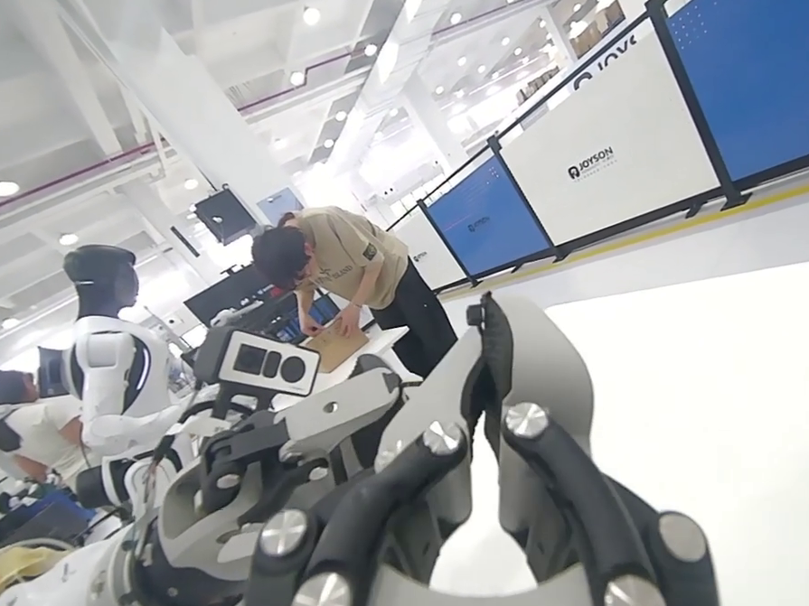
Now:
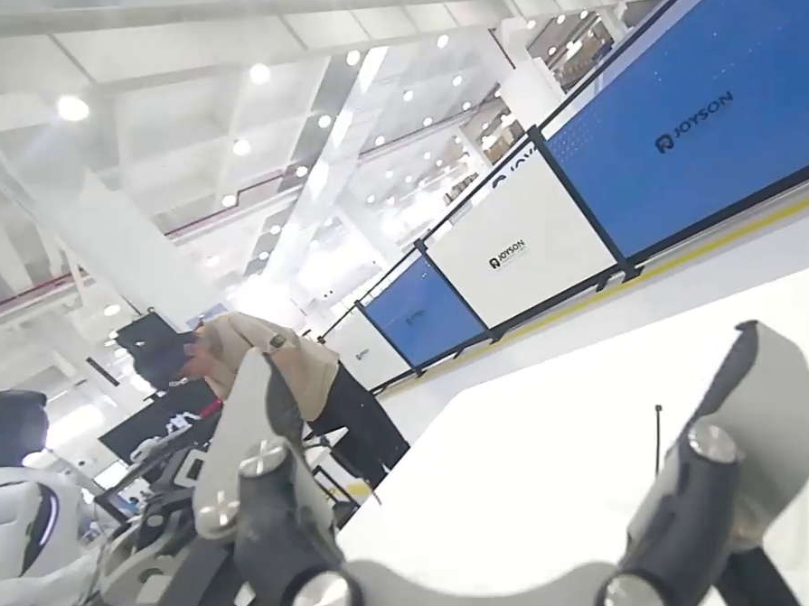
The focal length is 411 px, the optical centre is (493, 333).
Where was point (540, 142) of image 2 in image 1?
[659, 19]
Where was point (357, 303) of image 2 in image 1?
[420, 203]
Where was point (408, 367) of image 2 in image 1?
[463, 275]
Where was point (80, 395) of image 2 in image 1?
[167, 261]
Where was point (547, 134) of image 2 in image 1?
[670, 9]
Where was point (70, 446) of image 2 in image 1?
[162, 306]
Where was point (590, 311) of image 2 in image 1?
[674, 239]
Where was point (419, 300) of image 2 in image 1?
[485, 206]
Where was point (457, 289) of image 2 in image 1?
[528, 198]
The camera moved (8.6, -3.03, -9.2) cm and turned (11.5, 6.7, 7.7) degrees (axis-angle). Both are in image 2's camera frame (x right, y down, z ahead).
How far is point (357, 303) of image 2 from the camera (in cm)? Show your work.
Match in image 1: (420, 203)
Lens distortion: small
Without the rotation = (420, 203) rotated by (-11.5, -6.7, -7.7) degrees = (362, 301)
Parallax in x = 362 - 357 = 5 px, too small to triangulate
Depth by eye ≈ 396.8 cm
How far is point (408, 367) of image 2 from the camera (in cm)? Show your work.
Match in image 1: (463, 275)
Lens distortion: small
Without the rotation = (463, 275) rotated by (-11.5, -6.7, -7.7) degrees = (412, 365)
Parallax in x = 412 - 408 = 4 px, too small to triangulate
Depth by eye ≈ 422.8 cm
